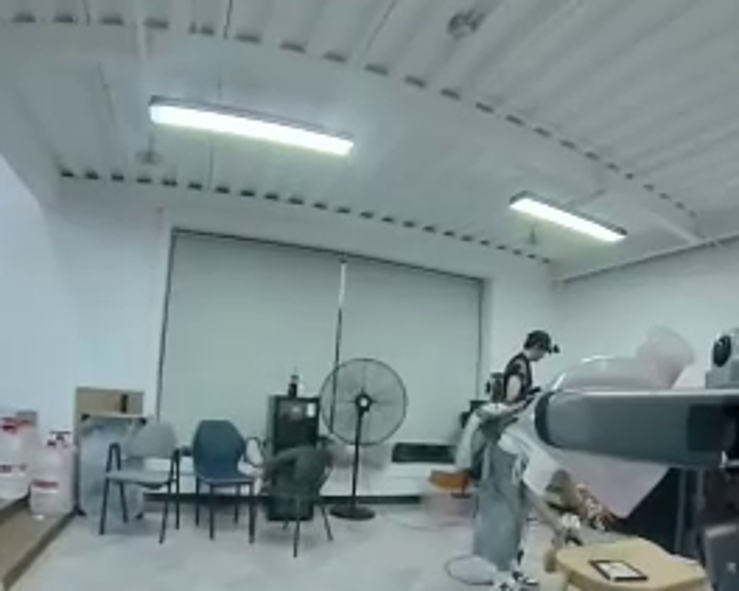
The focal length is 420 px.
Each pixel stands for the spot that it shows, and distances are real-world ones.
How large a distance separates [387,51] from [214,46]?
880 mm

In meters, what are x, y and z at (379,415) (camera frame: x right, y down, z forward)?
(0.099, 1.032, 3.551)

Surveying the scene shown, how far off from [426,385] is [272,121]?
9.762 feet

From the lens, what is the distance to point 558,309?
4969 mm

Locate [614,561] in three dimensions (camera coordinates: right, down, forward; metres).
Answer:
(0.975, 0.953, 1.320)

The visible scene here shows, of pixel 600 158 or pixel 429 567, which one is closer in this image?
pixel 429 567

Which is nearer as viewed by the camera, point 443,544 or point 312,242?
point 443,544

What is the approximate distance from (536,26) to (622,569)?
7.637ft

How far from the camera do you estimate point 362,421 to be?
353.7 cm

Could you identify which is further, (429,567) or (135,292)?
(135,292)

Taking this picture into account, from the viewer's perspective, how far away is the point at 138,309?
3.308 m

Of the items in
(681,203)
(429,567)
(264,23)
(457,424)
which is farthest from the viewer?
(457,424)

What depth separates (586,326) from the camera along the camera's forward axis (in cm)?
455.2

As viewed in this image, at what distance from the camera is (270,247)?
399.4cm

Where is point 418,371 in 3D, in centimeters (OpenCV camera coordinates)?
(51.0, 76.1, 428.7)

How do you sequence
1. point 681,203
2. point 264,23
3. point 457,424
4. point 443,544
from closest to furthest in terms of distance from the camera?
point 264,23 → point 443,544 → point 681,203 → point 457,424

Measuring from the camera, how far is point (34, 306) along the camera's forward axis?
294.6 cm

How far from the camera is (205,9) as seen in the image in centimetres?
184.8

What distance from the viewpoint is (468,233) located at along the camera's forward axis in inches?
177.67

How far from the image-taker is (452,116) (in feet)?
8.094

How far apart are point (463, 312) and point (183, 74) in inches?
136.67

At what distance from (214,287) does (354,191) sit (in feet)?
4.958

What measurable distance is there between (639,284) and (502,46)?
10.098 ft
